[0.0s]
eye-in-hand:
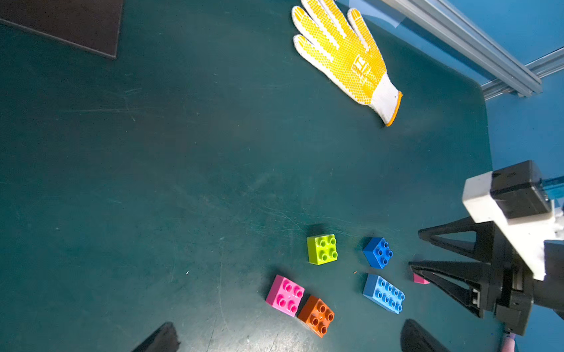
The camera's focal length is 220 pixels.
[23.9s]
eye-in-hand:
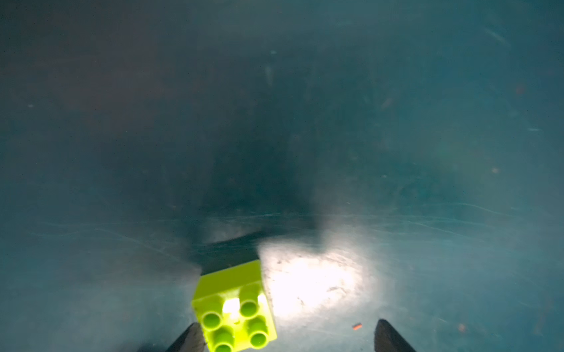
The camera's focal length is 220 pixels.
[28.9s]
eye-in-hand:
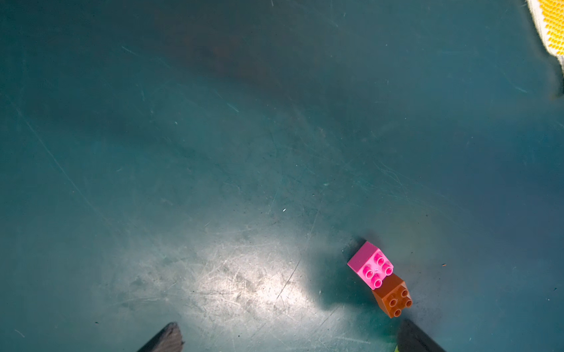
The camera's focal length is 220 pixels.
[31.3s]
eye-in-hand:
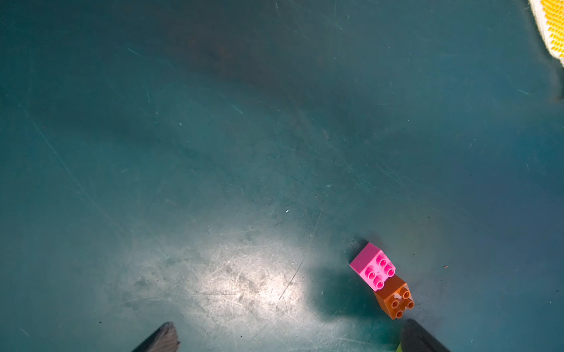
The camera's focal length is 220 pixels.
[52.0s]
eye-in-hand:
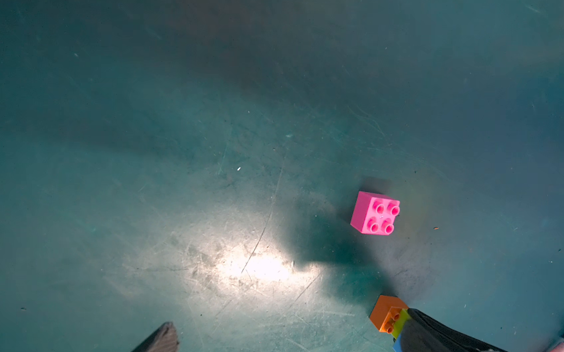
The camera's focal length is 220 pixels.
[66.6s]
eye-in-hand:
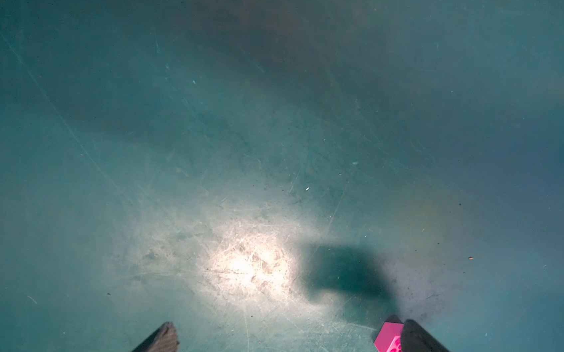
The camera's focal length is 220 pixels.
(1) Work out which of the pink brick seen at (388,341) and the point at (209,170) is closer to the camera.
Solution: the point at (209,170)
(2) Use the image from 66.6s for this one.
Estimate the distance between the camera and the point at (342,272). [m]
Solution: 0.214 m
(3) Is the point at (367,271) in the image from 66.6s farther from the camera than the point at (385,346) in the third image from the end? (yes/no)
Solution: no
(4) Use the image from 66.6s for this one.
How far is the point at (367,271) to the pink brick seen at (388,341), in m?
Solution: 0.097 m
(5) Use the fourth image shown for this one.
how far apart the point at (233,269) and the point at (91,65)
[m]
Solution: 0.169 m
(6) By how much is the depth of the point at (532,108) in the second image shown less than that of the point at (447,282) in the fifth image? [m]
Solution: 0.163 m
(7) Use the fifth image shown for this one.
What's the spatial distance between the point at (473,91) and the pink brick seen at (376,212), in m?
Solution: 0.145 m
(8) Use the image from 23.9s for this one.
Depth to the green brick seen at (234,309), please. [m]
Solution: 0.101 m
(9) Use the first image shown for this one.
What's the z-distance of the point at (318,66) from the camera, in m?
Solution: 0.319 m
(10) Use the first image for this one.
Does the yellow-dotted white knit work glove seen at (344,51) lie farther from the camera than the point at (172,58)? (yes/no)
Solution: yes
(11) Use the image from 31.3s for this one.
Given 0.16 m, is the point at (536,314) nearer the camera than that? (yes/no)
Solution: no
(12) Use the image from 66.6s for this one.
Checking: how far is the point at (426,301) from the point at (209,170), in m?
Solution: 0.283 m
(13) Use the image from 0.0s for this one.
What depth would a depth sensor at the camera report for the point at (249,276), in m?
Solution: 0.241 m
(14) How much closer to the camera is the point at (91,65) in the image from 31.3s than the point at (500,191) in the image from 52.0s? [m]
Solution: 0.109 m
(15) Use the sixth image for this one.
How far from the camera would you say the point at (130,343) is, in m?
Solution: 0.187 m
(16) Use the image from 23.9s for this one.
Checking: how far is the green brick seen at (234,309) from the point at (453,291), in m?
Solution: 0.134 m
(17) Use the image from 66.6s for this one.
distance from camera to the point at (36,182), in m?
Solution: 0.143 m
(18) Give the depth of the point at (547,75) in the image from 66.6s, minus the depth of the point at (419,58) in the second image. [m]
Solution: 0.098 m
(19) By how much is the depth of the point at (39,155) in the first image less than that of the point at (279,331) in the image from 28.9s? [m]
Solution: 0.040 m
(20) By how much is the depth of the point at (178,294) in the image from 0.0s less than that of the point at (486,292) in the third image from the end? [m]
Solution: 0.089 m
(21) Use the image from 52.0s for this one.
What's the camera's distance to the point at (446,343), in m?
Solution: 0.173 m
